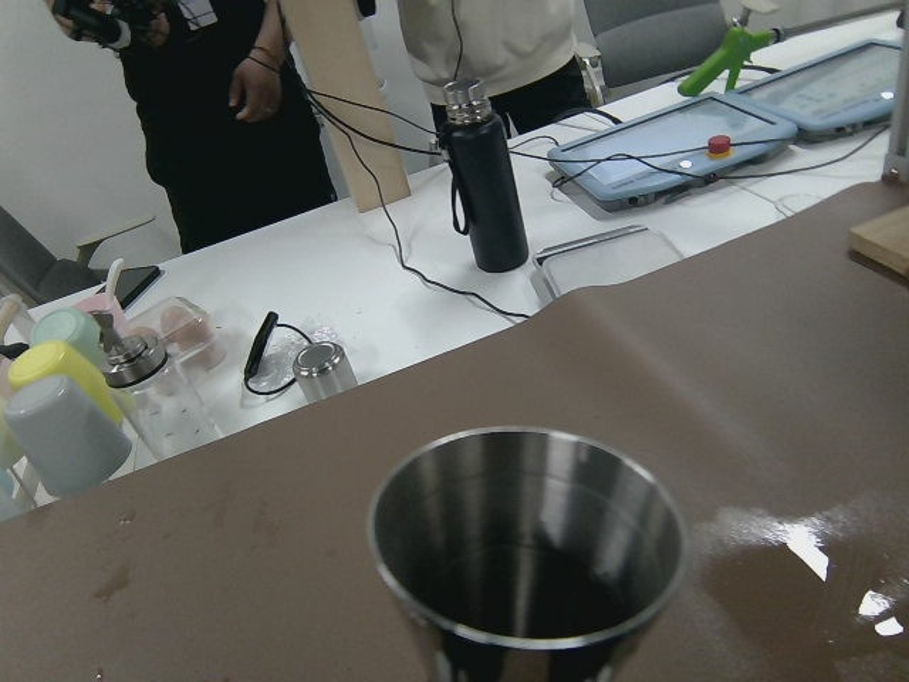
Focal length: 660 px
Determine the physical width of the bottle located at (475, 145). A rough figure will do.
About 3 in.
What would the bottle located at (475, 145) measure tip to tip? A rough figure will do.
About 9 in.
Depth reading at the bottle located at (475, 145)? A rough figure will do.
About 29 in.
